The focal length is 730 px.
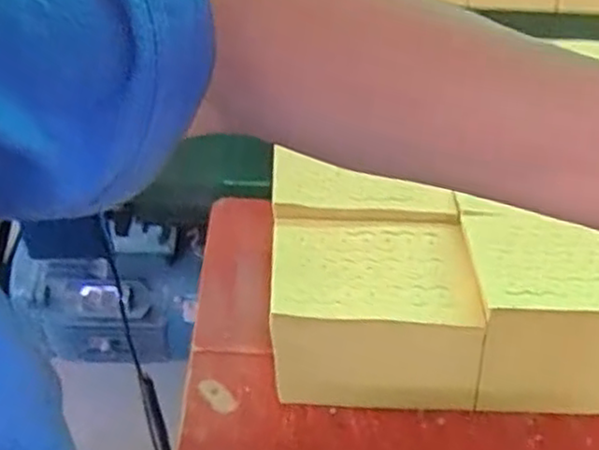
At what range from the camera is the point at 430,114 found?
27.6 cm

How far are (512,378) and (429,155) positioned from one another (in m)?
0.343

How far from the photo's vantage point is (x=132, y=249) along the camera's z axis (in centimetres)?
131.4

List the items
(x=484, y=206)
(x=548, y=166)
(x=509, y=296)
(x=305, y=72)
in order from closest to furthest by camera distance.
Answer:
(x=548, y=166) < (x=305, y=72) < (x=509, y=296) < (x=484, y=206)

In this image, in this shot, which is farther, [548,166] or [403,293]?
[403,293]

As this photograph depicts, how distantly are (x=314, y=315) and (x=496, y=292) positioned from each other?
136mm

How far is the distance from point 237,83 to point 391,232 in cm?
32.3

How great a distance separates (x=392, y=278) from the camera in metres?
0.579

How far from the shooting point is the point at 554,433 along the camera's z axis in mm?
592

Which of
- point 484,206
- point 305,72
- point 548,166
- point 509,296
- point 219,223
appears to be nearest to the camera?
point 548,166

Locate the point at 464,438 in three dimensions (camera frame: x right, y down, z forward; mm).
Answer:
(132, 170, 582)

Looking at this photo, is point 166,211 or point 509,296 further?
point 166,211

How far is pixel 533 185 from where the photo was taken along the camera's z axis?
0.268 meters

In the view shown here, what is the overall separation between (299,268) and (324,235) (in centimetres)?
4.1

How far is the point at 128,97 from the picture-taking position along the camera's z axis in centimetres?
29.5

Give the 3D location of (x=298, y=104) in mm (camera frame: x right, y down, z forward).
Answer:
(0, -50, 305)

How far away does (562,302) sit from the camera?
1.779ft

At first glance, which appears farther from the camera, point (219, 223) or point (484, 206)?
point (219, 223)

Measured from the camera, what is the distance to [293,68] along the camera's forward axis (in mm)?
301

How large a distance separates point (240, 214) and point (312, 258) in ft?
0.695

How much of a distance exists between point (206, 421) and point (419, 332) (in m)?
0.180

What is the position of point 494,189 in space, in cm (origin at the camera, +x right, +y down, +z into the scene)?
(7.6, -1.4, 28.3)

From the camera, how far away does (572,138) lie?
0.248m
